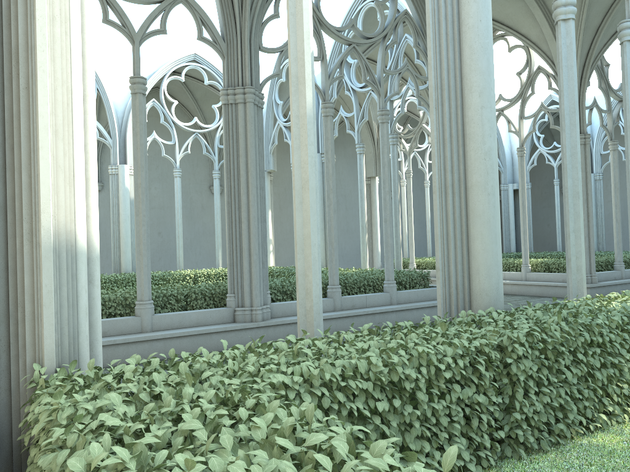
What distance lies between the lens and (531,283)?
570 inches

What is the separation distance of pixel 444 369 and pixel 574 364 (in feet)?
3.99

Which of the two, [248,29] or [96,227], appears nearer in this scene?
[96,227]

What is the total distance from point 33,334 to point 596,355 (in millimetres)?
3763

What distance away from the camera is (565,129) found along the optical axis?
5775 millimetres

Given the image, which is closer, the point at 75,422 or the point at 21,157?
the point at 75,422

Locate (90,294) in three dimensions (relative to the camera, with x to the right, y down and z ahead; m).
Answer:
(-1.30, 0.34, 3.17)

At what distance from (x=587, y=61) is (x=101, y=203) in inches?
629

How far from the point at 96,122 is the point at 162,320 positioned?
979 cm

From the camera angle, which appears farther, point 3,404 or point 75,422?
point 3,404

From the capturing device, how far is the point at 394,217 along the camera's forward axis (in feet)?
41.4

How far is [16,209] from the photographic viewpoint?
112 inches

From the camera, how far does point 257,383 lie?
2625mm

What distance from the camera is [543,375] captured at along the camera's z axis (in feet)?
12.9

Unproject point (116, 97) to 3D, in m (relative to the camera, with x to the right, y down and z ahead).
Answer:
(-5.98, -4.18, 16.45)

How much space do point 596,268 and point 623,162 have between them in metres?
13.3

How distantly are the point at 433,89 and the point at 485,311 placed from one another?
1948 millimetres

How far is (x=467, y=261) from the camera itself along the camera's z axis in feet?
15.4

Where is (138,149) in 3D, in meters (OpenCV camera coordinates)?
(-2.55, -1.25, 7.90)

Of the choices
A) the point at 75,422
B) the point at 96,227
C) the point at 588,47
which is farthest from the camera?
the point at 588,47

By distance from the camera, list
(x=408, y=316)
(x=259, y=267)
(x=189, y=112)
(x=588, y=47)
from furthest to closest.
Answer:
(x=189, y=112), (x=588, y=47), (x=408, y=316), (x=259, y=267)

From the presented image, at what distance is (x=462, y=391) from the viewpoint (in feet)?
10.7

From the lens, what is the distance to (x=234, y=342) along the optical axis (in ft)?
27.0
